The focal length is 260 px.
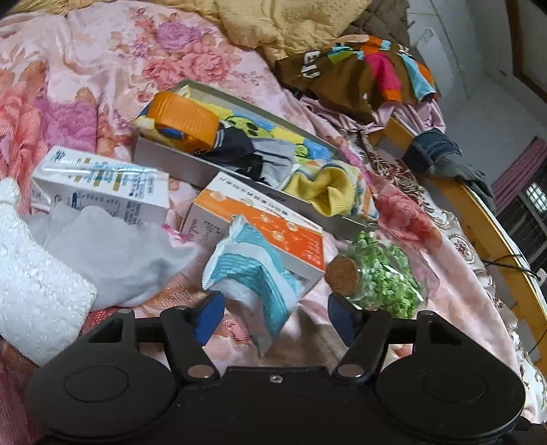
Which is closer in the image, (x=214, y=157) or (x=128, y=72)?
(x=214, y=157)

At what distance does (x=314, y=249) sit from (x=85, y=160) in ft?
0.705

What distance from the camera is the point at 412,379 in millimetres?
50

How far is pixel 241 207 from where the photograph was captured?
0.224m

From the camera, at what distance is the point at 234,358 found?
0.137m

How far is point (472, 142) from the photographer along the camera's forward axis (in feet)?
6.931

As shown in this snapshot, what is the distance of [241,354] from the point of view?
144 mm

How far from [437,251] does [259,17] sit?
0.817m

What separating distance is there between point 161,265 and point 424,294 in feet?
1.056

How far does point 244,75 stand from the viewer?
1.891 ft

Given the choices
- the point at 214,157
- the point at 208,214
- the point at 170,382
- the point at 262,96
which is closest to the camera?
the point at 170,382

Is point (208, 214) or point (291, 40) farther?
point (291, 40)

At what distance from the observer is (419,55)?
1214 mm

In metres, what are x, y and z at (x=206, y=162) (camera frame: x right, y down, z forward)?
(-0.072, -0.075, 0.247)

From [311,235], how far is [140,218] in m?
0.159

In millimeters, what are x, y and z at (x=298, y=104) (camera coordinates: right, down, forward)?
(58, -349, 612)

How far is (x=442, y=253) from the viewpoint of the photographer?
406mm

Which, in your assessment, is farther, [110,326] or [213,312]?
[213,312]

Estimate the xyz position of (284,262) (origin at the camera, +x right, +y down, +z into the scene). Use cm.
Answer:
(0.7, 2.2, 21.6)

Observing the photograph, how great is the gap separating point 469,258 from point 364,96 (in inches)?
19.31

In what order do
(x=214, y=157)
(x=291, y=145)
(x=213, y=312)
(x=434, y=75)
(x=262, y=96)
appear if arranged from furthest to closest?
(x=434, y=75) → (x=262, y=96) → (x=291, y=145) → (x=214, y=157) → (x=213, y=312)

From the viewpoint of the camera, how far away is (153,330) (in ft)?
0.296

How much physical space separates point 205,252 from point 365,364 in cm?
16.6
